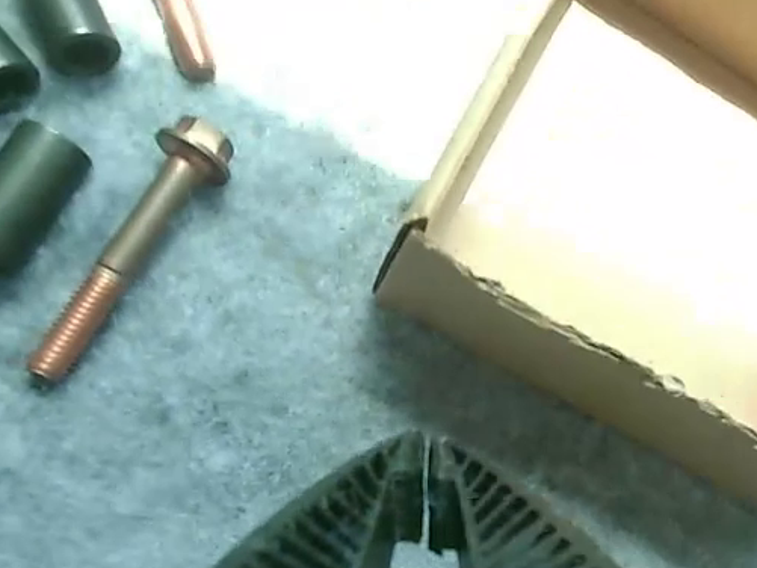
Need to know how long the threaded shank at (89, 305) is before moving on. Answer in m.
0.029
Please tell me the depth of the short dark cylindrical metal sleeve at (37, 172) as seen from the camera. Answer in m.
0.160
The cardboard box at (674, 215) and the threaded shank at (89, 305): which of them is farther from the lens?
cardboard box
